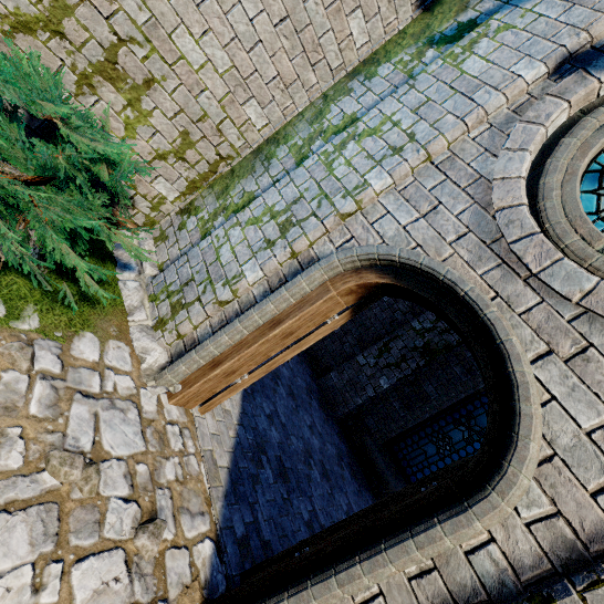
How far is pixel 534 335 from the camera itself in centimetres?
237

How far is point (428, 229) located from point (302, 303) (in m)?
1.27

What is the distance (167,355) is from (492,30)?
4519 mm

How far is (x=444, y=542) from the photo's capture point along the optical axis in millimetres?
2053

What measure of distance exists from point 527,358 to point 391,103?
2772 mm

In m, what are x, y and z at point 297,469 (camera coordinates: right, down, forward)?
(-0.08, 2.44, 5.15)

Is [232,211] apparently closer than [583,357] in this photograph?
No

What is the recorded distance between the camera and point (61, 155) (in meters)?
2.99

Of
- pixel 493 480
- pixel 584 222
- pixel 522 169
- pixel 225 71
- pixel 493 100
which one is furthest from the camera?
pixel 225 71

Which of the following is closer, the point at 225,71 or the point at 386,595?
the point at 386,595

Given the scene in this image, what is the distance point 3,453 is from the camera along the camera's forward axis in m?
2.16

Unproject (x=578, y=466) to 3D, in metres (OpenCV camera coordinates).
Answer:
(1.53, 0.92, 2.03)

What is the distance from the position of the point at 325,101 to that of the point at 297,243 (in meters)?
2.21

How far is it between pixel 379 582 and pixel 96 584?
1.73 m

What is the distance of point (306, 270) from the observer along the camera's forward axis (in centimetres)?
323

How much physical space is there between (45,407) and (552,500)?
10.9 feet

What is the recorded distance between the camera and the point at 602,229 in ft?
8.78

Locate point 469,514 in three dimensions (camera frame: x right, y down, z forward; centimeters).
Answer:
(94, 121, 204)

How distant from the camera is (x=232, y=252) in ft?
12.4

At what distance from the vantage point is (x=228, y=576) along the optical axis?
2948 mm

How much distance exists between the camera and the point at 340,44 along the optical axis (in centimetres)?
423

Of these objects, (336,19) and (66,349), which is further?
(336,19)

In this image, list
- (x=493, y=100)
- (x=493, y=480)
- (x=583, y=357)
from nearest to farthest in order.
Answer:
(x=493, y=480)
(x=583, y=357)
(x=493, y=100)
